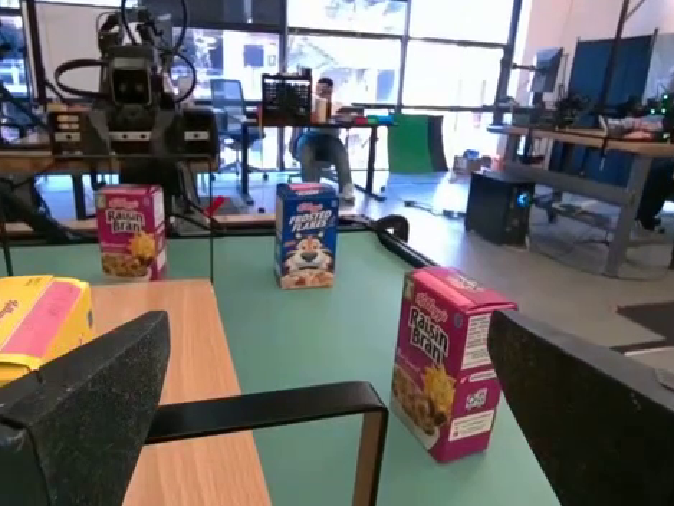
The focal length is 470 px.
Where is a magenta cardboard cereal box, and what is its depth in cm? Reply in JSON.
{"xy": [128, 203], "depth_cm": 58.8}
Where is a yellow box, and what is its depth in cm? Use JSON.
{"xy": [26, 322], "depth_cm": 15.4}
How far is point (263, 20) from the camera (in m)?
4.01
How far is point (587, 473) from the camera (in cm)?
7.8
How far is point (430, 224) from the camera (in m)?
4.04
